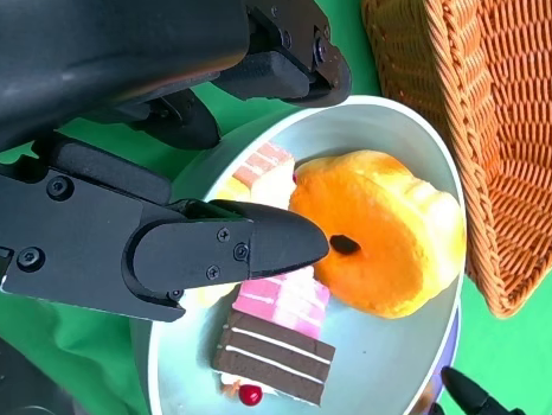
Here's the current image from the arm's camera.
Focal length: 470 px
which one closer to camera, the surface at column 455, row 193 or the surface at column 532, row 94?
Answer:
the surface at column 455, row 193
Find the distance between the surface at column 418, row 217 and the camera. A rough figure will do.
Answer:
about 23 cm
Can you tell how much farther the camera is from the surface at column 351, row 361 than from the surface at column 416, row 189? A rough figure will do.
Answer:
about 8 cm
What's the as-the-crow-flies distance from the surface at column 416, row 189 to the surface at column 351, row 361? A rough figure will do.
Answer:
about 13 cm
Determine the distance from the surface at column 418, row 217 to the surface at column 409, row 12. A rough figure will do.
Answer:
about 13 cm
